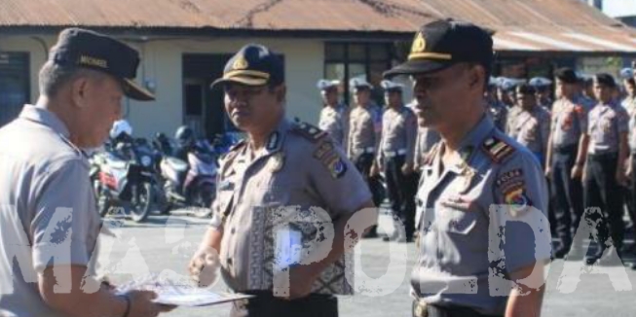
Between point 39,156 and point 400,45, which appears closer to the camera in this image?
point 39,156

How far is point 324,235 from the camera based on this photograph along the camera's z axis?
4566 millimetres

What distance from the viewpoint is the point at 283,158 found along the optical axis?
4665mm

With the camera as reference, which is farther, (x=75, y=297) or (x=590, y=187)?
(x=590, y=187)

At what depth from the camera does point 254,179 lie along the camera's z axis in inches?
186

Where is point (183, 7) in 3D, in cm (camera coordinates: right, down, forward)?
(-265, -299, 2519)

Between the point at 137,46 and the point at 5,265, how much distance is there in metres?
21.5

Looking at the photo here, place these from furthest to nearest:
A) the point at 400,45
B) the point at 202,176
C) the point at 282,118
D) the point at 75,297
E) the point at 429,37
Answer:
1. the point at 400,45
2. the point at 202,176
3. the point at 282,118
4. the point at 429,37
5. the point at 75,297

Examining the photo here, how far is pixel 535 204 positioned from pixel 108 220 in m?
14.1

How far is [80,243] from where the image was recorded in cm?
333

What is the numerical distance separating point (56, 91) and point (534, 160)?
1429mm

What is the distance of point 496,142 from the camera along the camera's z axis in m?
3.89

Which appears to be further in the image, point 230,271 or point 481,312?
point 230,271

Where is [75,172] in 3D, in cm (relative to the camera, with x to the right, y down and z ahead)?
(-64, 4, 336)

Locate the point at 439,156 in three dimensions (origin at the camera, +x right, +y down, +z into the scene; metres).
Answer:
(0.39, -0.01, 4.11)

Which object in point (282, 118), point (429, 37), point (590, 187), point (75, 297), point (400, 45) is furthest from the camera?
point (400, 45)

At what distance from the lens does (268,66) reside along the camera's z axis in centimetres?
471

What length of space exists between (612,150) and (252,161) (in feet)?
29.3

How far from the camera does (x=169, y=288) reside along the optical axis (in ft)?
13.0

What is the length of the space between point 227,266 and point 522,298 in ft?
4.57

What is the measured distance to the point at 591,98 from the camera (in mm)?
16040

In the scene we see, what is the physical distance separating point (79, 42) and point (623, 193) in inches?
419

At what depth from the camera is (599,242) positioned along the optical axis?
13.7 meters
